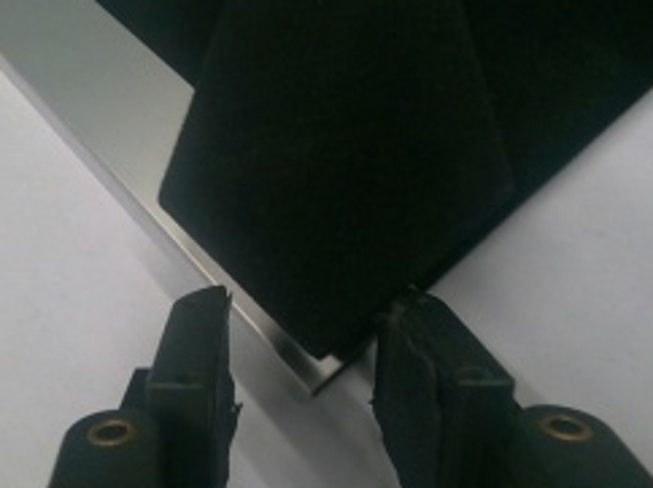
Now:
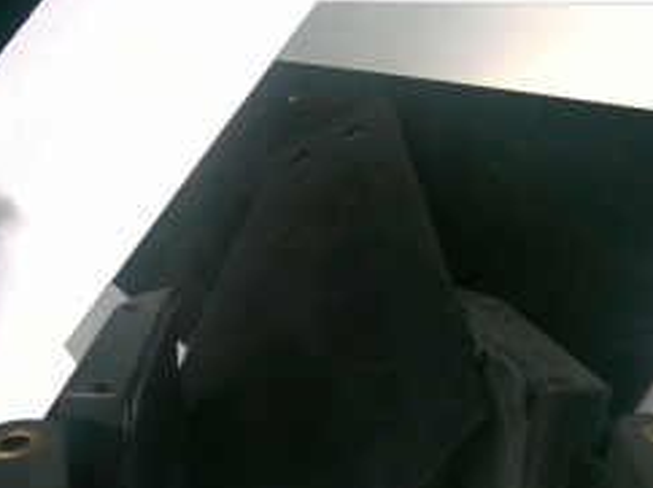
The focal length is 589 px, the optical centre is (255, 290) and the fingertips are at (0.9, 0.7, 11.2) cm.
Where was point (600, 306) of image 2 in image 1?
[561, 81]
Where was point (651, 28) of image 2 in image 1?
out of view
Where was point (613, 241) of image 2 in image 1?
[586, 33]
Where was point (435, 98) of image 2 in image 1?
out of view
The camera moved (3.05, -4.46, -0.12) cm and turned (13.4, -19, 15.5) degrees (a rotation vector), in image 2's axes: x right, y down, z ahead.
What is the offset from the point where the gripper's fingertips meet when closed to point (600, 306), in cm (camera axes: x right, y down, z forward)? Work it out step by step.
Same point in image 1: (561, 81)
Lens distortion: small
With the camera's turn undone = (561, 81) rotated by (-13.4, 19, -15.5) degrees = (761, 81)
Disparity in y = 81 - 306 = -225 px
Pixels from centre = 81 - 290 = -209 px
Depth = (focal length * move down - pixels from centre * move ahead) / disparity = (589 * (-4.46) - (-209) * (-0.12)) / (-225) = (-2626.94 - 25.08) / (-225) = -2652.02 / (-225) = 11.8 cm
Right of the camera = (x - centre x) * depth / focal length = (600 - 255) * 11.8 / 589 = 6.9 cm
Down from the camera = (y - centre y) * depth / focal length = (306 - 290) * 11.8 / 589 = 0.3 cm
From the fingertips = (right, down, depth) - fingertips = (6.9, 0.3, 11.8) - (0.9, 0.7, 11.2) = (6.0, -0.4, 0.6) cm
Between the fingers? no
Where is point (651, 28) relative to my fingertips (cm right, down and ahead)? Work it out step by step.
Same point in image 1: out of view, so can't triangulate
Depth by eye: about 13.9 cm
Right of the camera: about 9.5 cm
Down from the camera: about -6.3 cm
From the fingertips = (right, down, depth) - fingertips = (9.5, -6.3, 13.9) - (0.9, 0.7, 11.2) = (8.6, -7.0, 2.7) cm
Between the fingers? no
